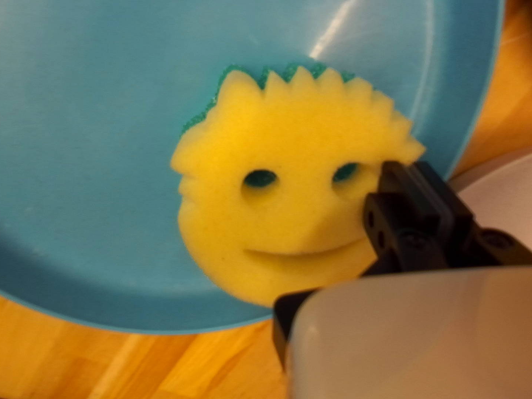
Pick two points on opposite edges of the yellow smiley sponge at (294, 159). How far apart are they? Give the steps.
Actual size ≈ 10.0 cm
Endpoints: (233, 295), (335, 70)
Size in the image = √((335 - 233)² + (295 - 70)²) = 247 px
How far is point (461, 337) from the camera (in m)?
0.066
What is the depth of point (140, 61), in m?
0.158
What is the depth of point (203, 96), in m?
0.168
